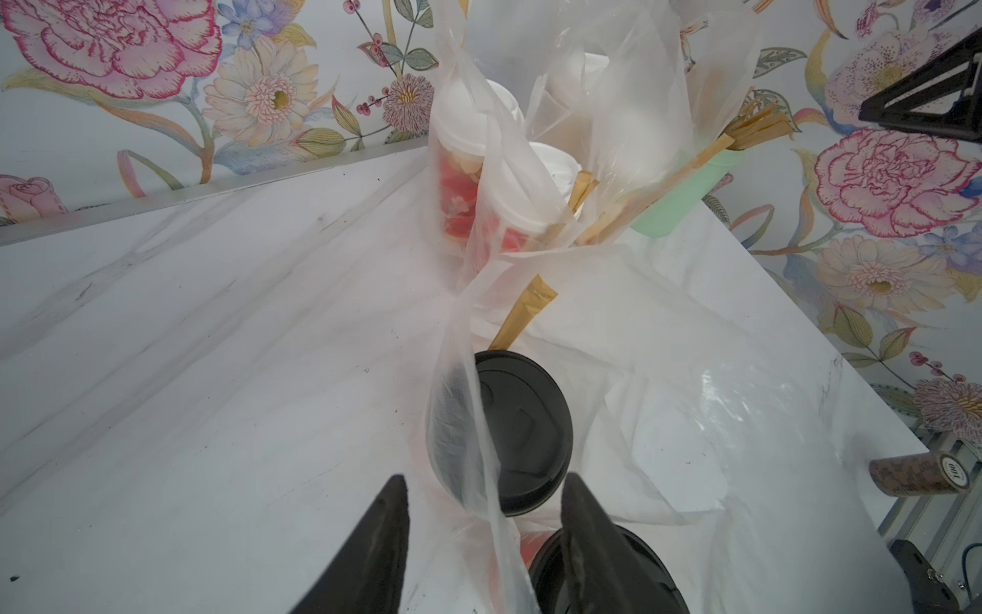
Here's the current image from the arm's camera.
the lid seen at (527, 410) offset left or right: right: 2.4 centimetres
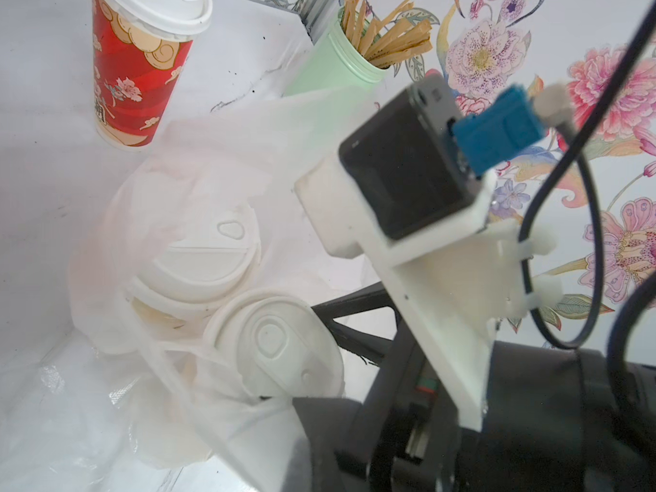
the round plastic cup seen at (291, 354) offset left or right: left: 1.1 centimetres
